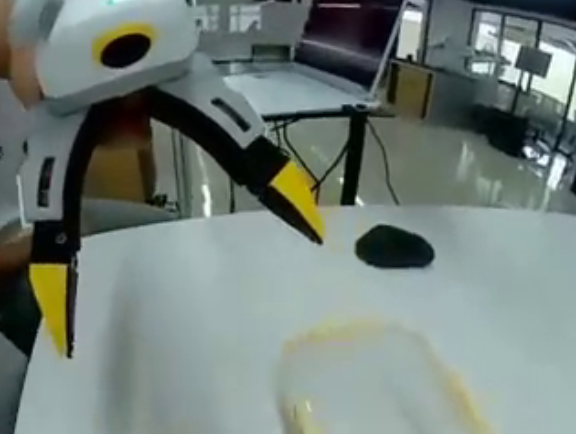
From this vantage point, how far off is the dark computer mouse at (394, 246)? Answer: 47.0 centimeters
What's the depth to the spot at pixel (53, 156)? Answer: 17.5 centimeters
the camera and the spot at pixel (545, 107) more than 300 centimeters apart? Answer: yes
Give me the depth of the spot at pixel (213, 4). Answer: 445.1 centimeters
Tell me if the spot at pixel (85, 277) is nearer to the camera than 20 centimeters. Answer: no
